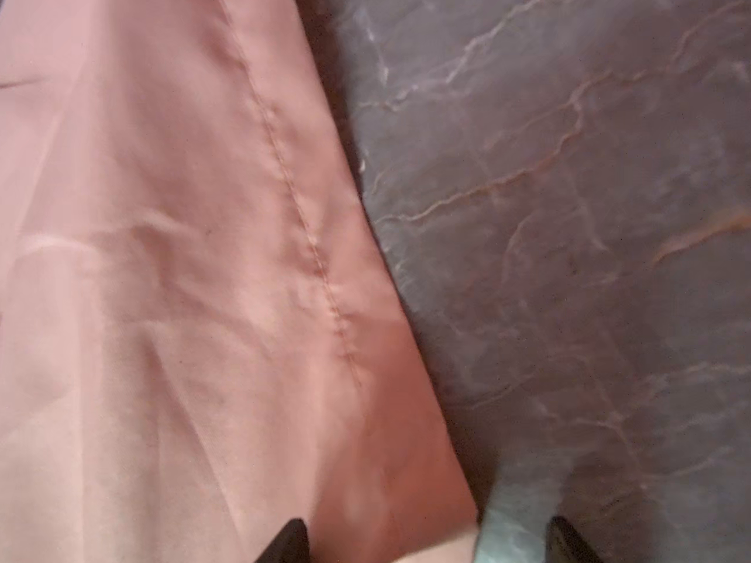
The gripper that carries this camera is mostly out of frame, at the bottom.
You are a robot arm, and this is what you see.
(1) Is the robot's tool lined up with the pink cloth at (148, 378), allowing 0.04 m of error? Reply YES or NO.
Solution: NO
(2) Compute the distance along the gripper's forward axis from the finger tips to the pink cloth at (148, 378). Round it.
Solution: Close to 3 cm.
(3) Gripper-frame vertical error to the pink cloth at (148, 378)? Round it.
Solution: It's 2 cm up in the gripper's frame.
